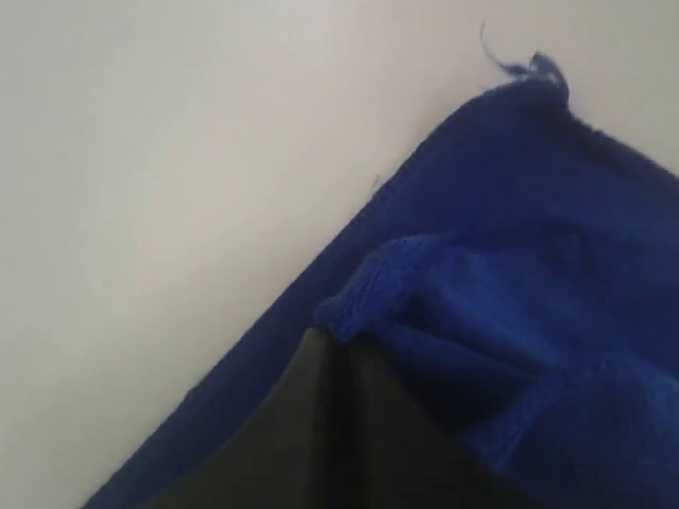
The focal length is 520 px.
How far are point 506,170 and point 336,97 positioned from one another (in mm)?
74

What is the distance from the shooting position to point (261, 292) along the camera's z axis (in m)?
0.189

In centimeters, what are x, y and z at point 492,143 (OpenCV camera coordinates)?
(5.9, -3.4, 20.2)

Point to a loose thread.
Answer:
(508, 66)

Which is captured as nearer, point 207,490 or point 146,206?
point 207,490

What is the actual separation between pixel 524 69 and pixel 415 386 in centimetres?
13.9

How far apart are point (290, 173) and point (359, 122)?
3.6 cm

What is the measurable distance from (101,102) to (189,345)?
107 mm

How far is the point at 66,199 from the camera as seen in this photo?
0.655 feet

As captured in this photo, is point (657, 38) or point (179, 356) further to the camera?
point (657, 38)

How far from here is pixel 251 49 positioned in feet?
0.738

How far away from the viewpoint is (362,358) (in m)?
0.100

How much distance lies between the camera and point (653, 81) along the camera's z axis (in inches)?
8.58

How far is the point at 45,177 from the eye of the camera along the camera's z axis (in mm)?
202

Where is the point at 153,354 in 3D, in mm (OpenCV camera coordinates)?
(-64, 42, 182)

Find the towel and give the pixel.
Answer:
[509, 296]

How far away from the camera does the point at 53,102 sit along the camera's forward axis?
0.698 feet

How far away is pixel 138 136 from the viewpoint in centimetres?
21.0

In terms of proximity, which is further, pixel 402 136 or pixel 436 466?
pixel 402 136
